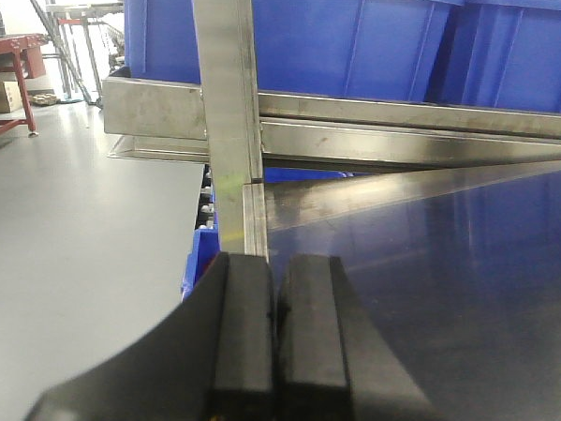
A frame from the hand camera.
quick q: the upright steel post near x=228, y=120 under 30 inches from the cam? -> yep
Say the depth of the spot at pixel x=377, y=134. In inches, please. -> 22.2
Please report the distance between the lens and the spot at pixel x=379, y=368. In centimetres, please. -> 7.8
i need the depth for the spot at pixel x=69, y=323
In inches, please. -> 57.7
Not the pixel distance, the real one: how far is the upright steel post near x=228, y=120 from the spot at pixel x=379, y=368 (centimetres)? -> 46.1
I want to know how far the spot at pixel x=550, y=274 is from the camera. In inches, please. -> 15.0
